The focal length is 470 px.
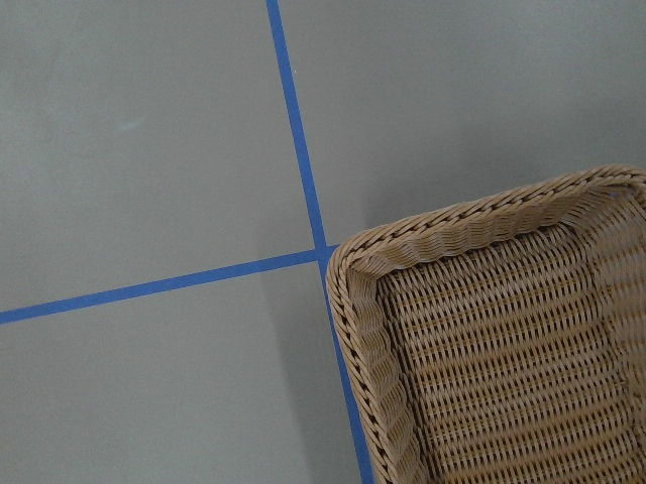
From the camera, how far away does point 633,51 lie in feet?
1.32

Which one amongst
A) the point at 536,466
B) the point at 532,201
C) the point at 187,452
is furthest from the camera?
the point at 187,452

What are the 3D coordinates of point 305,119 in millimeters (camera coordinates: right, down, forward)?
(-15, -108, 407)

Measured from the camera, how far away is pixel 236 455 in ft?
1.27

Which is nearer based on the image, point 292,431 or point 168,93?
point 292,431

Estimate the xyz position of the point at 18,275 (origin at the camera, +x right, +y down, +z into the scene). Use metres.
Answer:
(-0.263, 0.028, 0.404)

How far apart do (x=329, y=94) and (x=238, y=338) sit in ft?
0.73

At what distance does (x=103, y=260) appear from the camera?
15.86 inches

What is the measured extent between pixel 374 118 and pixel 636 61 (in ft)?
0.76

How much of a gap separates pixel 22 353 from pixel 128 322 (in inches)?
3.73

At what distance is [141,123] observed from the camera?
1.349 feet

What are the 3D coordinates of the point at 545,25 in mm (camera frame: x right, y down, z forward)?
(194, -191, 408)

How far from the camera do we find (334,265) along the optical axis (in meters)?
0.33

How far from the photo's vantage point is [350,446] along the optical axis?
384mm

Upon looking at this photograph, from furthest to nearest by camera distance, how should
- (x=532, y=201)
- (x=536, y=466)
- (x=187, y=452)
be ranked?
1. (x=187, y=452)
2. (x=536, y=466)
3. (x=532, y=201)

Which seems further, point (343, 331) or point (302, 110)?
point (302, 110)

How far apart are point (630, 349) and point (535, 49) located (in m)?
0.26

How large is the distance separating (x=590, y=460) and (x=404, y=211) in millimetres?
239

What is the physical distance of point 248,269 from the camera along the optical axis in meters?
0.40

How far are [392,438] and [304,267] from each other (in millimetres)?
149

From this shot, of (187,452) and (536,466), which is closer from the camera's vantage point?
(536,466)

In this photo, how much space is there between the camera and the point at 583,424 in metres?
0.36

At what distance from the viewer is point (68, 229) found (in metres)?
0.41
